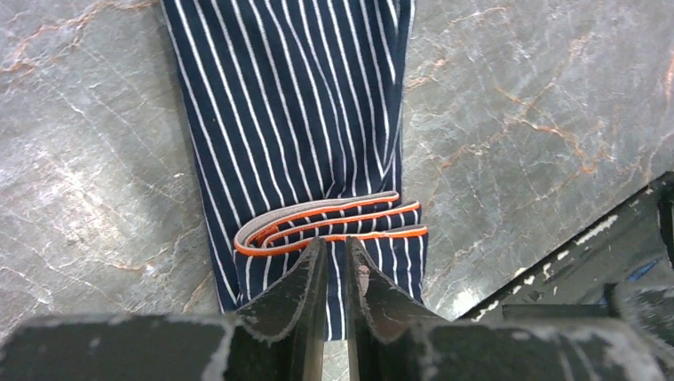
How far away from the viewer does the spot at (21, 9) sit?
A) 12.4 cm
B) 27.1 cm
A)
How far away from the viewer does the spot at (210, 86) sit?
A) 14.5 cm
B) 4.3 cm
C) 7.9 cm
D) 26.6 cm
A)
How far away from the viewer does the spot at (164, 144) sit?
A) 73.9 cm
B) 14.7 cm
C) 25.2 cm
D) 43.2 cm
B)
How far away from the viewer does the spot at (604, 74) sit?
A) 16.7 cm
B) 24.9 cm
B)
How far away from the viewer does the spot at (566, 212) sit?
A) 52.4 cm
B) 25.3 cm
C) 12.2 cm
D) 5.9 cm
B)
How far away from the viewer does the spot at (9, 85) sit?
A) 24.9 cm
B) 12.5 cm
B)
